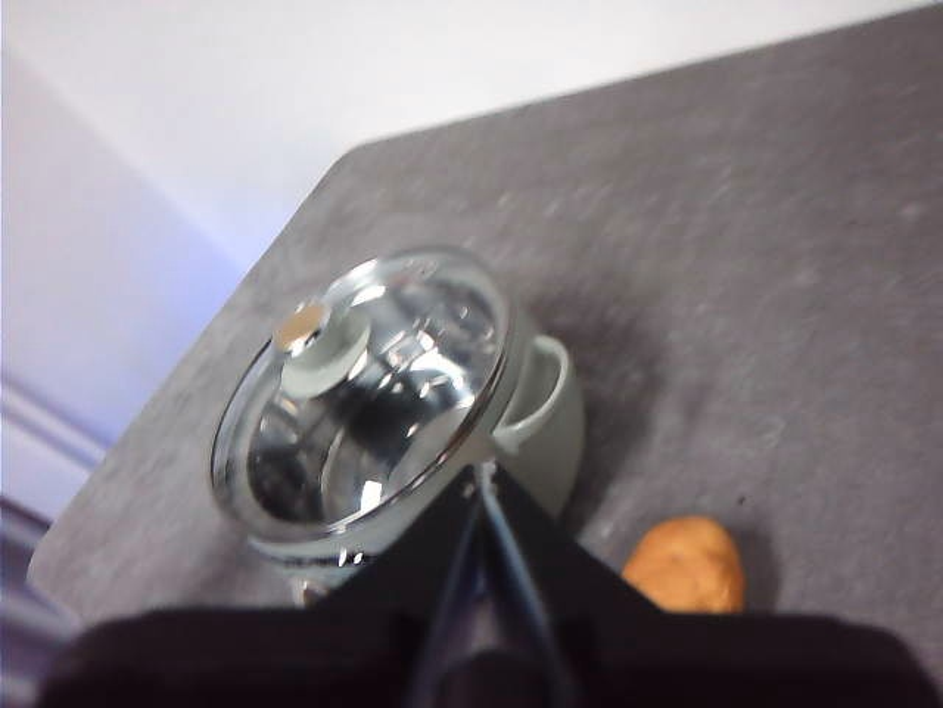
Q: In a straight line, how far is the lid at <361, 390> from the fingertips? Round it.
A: Looks like 41 centimeters.
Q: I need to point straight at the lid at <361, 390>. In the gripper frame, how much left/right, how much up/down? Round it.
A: It's 10 centimeters left and 15 centimeters down.
